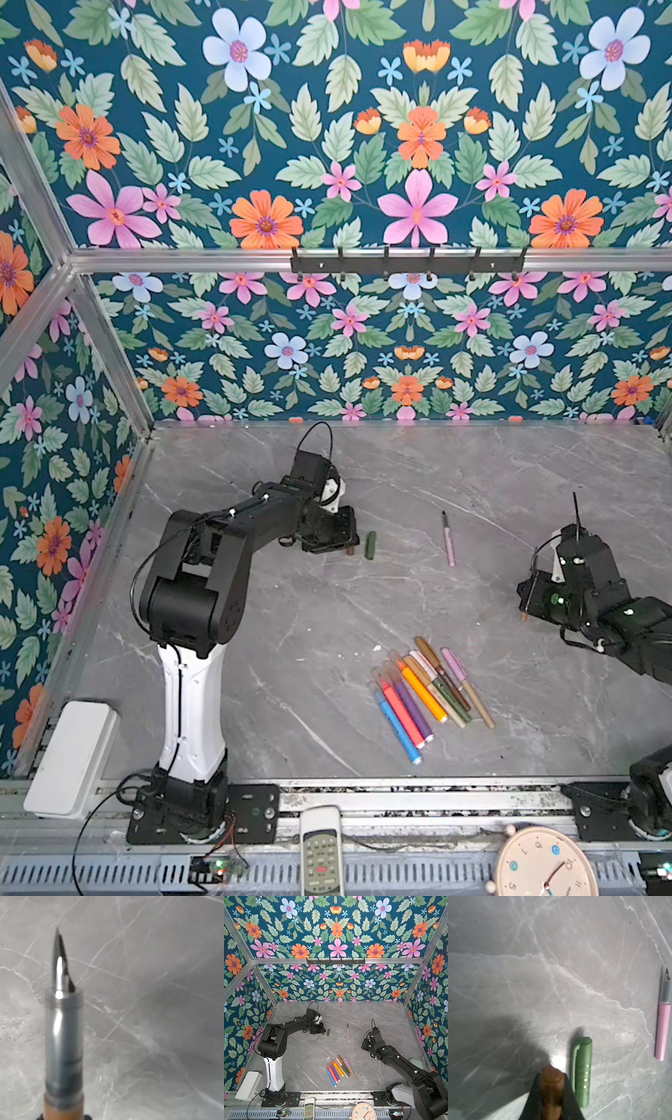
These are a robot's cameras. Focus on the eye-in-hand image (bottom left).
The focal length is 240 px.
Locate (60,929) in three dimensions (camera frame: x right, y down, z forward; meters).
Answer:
(-0.041, -0.059, 0.187)

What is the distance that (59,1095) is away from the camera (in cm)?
6.6

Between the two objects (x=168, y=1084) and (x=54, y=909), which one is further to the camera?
(x=54, y=909)

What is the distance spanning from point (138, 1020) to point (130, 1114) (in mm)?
56

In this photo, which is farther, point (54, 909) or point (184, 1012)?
point (54, 909)

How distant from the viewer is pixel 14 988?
0.194 meters

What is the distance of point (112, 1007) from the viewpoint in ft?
0.568

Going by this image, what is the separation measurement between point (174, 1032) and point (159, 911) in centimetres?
7.5

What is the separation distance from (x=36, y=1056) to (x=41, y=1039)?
0.013 metres

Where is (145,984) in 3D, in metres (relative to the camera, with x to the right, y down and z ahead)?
(0.020, -0.016, 0.169)

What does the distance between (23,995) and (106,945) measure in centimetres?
7.7

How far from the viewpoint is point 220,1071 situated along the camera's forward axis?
0.156 m

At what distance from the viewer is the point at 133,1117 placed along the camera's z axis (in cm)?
16.6

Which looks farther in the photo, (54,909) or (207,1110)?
(54,909)

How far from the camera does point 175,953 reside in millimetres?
165

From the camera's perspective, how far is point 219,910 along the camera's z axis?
161mm

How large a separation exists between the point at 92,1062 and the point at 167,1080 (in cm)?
4.8

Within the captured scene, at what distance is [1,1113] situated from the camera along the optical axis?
19.1 cm

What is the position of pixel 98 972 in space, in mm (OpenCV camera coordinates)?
(-11, -25, 177)

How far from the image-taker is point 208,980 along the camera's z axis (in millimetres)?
160

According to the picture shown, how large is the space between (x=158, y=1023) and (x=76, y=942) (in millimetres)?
80
